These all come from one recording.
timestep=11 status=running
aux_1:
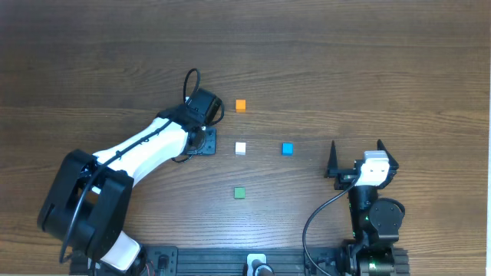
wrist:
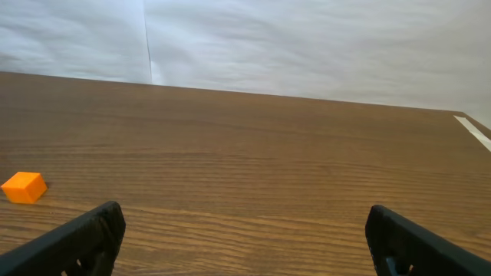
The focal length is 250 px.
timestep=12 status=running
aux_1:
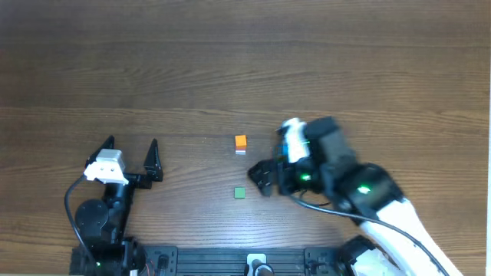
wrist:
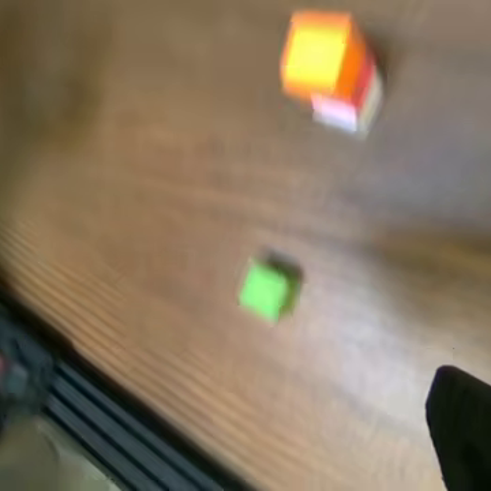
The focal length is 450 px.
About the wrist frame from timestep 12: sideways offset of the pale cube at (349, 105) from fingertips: 6 cm to the right.
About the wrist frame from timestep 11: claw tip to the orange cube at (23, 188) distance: 31 cm.
